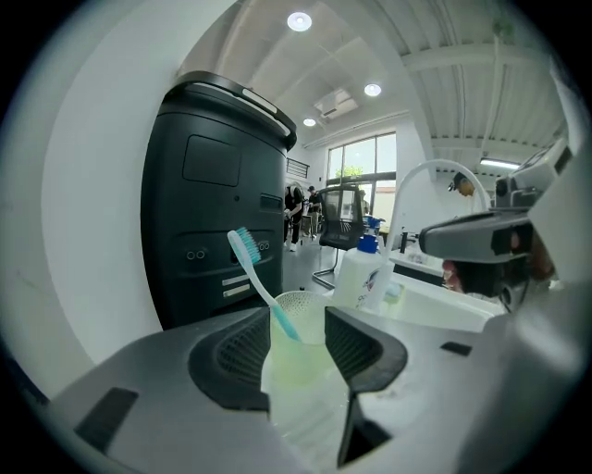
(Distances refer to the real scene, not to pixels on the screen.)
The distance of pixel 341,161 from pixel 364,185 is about 1.76 m.
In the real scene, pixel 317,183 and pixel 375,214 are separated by 3.29 m, point to point.
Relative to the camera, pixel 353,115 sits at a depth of 4.42 m.
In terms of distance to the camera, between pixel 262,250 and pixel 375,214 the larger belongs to pixel 375,214.
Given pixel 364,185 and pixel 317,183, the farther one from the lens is pixel 317,183.
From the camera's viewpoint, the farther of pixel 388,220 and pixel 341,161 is pixel 341,161.
